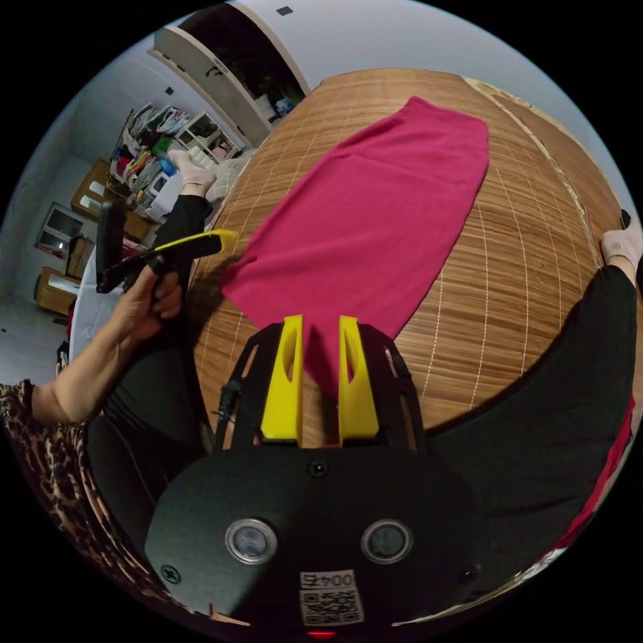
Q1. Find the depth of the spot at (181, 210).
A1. Approx. 47.3 cm.

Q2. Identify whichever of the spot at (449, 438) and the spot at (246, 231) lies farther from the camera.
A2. The spot at (246, 231).

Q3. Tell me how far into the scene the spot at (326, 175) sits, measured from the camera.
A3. Approx. 29.3 cm.

